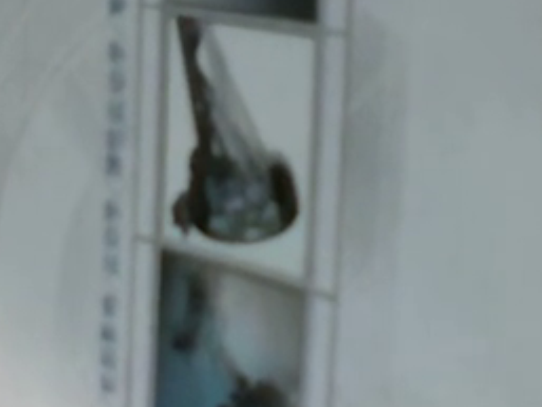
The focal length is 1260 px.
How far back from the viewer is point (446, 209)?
0.111 meters

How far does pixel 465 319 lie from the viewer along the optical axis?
0.111m

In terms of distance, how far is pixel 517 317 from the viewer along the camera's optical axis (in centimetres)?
10.8

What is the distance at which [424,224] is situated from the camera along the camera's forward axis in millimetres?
112

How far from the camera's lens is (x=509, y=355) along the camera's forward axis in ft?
0.358

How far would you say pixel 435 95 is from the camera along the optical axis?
0.362 feet

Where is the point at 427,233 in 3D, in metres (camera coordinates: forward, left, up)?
(0.112, -0.014, -0.003)

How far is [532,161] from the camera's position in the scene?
0.348ft

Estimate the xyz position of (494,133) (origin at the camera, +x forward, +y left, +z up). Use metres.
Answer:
(0.108, -0.019, 0.006)

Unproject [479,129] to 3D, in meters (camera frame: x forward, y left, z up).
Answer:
(0.108, -0.017, 0.006)

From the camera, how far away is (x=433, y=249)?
11.2 centimetres

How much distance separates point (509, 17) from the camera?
10.6 centimetres
